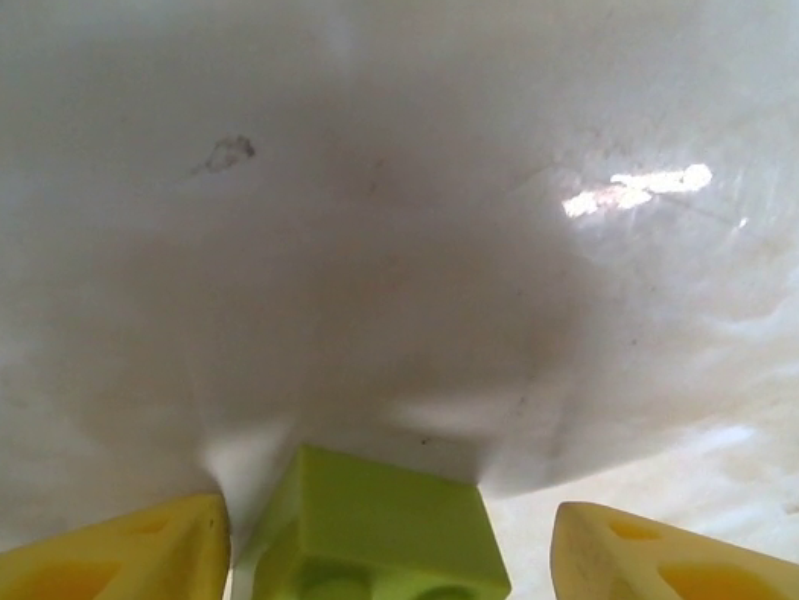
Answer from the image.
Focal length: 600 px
measured fingertip distance to the small lime-green studded plastic brick: 1.2 cm.
